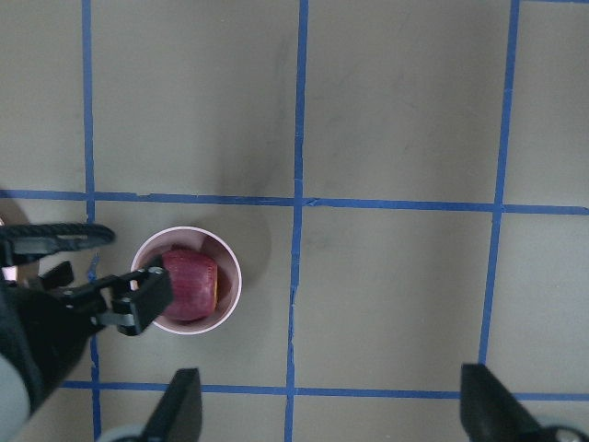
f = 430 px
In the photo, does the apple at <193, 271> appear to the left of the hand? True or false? true
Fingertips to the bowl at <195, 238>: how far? I estimate 36.6 centimeters.
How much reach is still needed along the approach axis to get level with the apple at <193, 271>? It's 29.5 centimeters.
